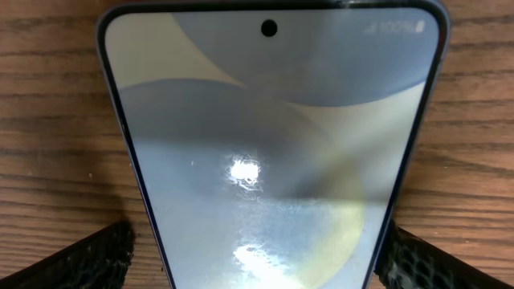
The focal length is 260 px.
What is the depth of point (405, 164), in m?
0.074
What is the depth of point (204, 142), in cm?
7.0
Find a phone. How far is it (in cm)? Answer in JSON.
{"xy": [270, 92], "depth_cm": 6.3}
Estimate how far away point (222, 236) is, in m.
0.087
